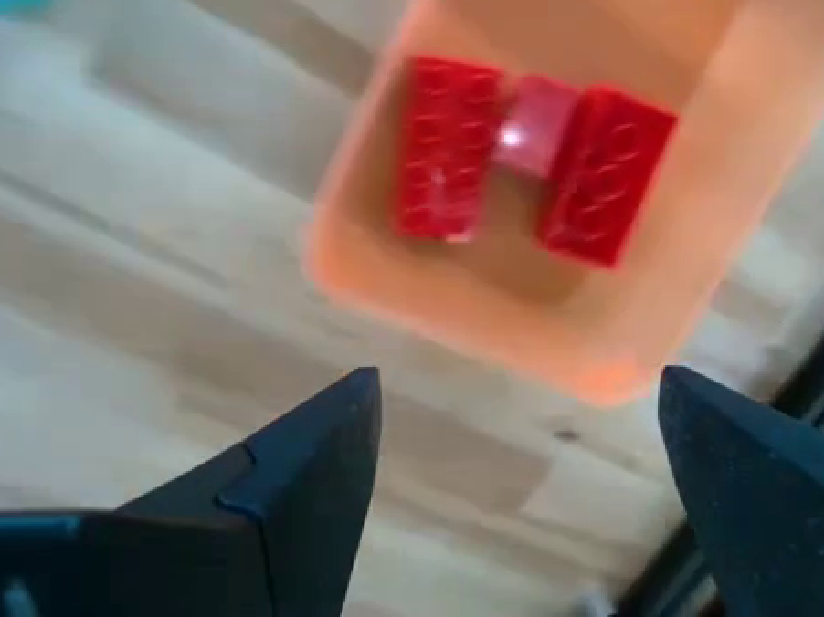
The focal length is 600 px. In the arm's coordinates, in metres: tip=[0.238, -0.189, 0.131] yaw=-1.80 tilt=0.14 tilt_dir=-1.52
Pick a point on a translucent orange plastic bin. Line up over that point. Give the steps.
Translucent orange plastic bin: at (729, 39)
Where the gripper would land: (459, 241)
Error right in the picture ~ 0.110 m
Error up in the picture ~ 0.073 m
Picture right, in the arm's axes = (cos(yaw), sin(yaw)) = (cos(-1.80), sin(-1.80)) = (-0.227, -0.974)
Picture up, in the arm's axes = (-sin(yaw), cos(yaw)) = (0.974, -0.227)
Move = error right * picture right + error up * picture up = 0.110 * (-0.227, -0.974) + 0.073 * (0.974, -0.227) = (0.046, -0.124) m
Goal = tip + move = (0.238, -0.189) + (0.046, -0.124) = (0.284, -0.313) m
Distance to move = sqrt(0.046**2 + (-0.124)**2) = 0.132 m
Lined up already (within 0.02 m)? 0.132 >= 0.02, so no
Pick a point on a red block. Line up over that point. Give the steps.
Red block: at (620, 130)
Where the gripper would land: (459, 241)
Error right in the picture ~ 0.056 m
Error up in the picture ~ 0.040 m
Picture right, in the arm's axes = (cos(yaw), sin(yaw)) = (cos(-1.80), sin(-1.80)) = (-0.227, -0.974)
Picture up, in the arm's axes = (-sin(yaw), cos(yaw)) = (0.974, -0.227)
Move = error right * picture right + error up * picture up = 0.056 * (-0.227, -0.974) + 0.040 * (0.974, -0.227) = (0.026, -0.064) m
Goal = tip + move = (0.238, -0.189) + (0.026, -0.064) = (0.264, -0.253) m
Distance to move = sqrt(0.026**2 + (-0.064)**2) = 0.069 m
Lined up already (within 0.02 m)? 0.069 >= 0.02, so no
